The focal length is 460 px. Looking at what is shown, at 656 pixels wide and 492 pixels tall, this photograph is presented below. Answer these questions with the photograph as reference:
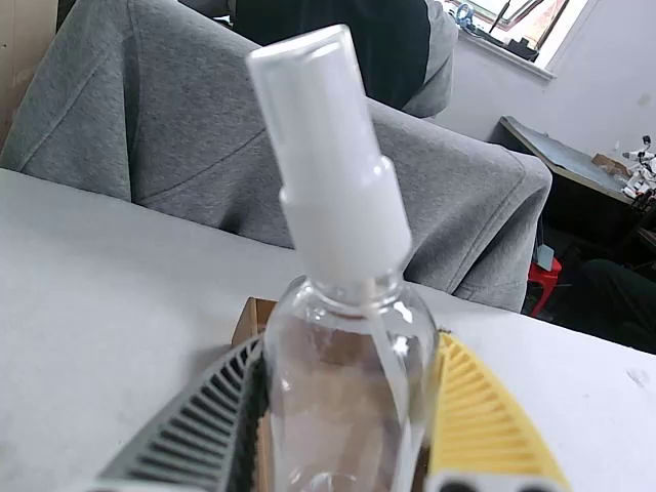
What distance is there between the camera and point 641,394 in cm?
54.5

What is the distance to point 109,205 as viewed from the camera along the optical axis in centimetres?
40.3

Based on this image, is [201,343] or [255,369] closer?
[255,369]

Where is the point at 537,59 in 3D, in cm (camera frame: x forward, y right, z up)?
(248.4, 115.1, 98.4)

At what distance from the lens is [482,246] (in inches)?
20.46

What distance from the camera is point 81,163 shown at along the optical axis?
409mm

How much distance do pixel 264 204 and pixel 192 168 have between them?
3.00 inches

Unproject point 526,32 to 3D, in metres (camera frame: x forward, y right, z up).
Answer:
(2.430, 1.068, 1.107)

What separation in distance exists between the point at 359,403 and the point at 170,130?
36.7 cm

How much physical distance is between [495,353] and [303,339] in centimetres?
41.5

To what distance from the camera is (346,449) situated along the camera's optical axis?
4.22 inches

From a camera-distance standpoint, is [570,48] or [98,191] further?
[570,48]

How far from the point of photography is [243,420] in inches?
3.67

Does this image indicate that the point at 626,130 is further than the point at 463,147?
Yes

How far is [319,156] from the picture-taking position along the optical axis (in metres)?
0.08

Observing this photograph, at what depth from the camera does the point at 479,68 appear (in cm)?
248.2

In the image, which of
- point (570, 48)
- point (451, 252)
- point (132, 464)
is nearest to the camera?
point (132, 464)

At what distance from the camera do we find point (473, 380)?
0.10 meters

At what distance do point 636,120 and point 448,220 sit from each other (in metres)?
2.68

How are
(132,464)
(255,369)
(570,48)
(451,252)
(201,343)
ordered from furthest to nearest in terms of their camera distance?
(570,48), (451,252), (201,343), (255,369), (132,464)

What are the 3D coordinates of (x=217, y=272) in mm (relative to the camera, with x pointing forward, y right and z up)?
(408, -91, -24)

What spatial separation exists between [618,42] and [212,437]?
293.4 centimetres
